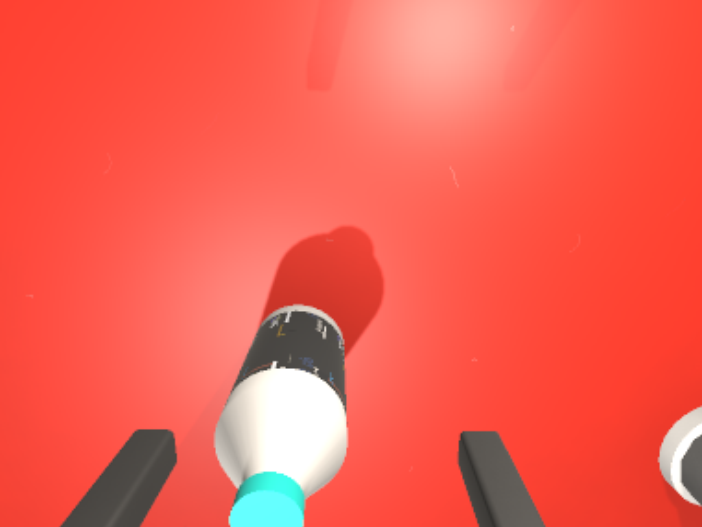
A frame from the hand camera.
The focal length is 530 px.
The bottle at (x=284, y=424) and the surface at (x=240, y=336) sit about 165 mm from each other.
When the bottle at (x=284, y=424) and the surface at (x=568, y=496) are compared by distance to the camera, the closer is the bottle at (x=284, y=424).
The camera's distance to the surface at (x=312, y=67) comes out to 358 mm.
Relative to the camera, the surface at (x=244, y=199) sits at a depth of 374 mm.
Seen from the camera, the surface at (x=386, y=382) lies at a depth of 405 mm.
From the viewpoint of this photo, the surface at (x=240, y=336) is 394 mm away.
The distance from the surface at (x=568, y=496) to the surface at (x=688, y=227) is 239 mm.
